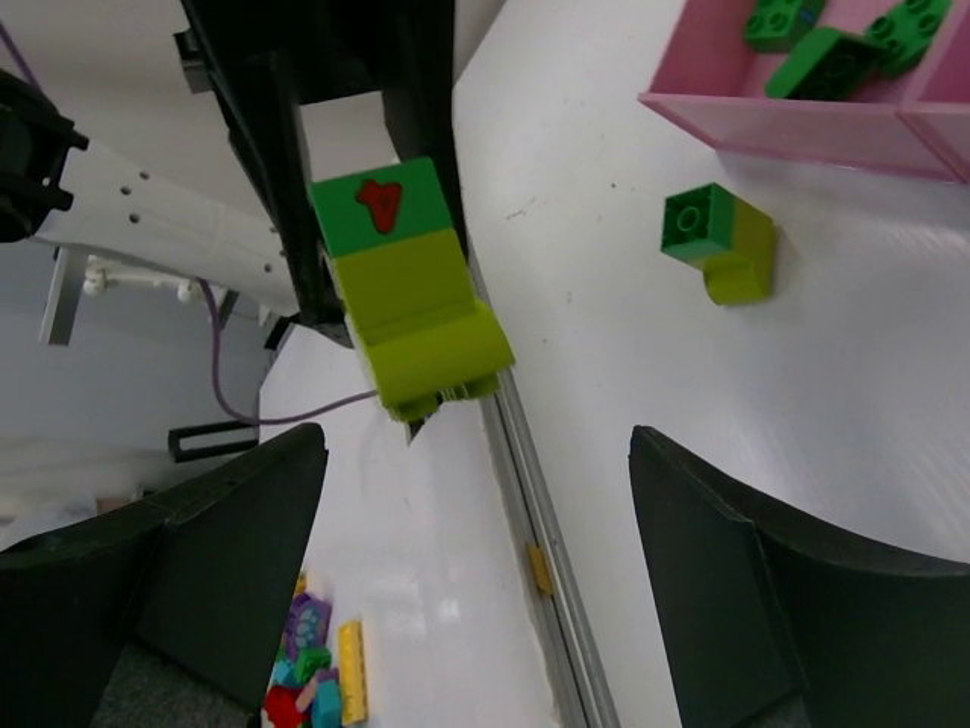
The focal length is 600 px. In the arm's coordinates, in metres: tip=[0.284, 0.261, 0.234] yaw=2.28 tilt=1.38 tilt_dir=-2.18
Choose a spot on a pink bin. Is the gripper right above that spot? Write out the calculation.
Pink bin: pixel (788, 119)
Where the gripper would land: (475, 436)
Gap right in the image: about 0.035 m
Gap up in the image: about 0.168 m
Image right, in the arm's axes = (cos(yaw), sin(yaw)) = (cos(2.28), sin(2.28)) = (-0.651, 0.759)
Image up, in the arm's axes = (-sin(yaw), cos(yaw)) = (-0.759, -0.651)
Move = gap right * image right + gap up * image up = 0.035 * (-0.651, 0.759) + 0.168 * (-0.759, -0.651) = (-0.150, -0.083) m
New position = tip + move = (0.284, 0.261) + (-0.150, -0.083) = (0.134, 0.178) m
Distance to move = sqrt((-0.150)^2 + (-0.083)^2) = 0.171 m
Lined up (within 0.02 m)? 0.171 >= 0.02, so no
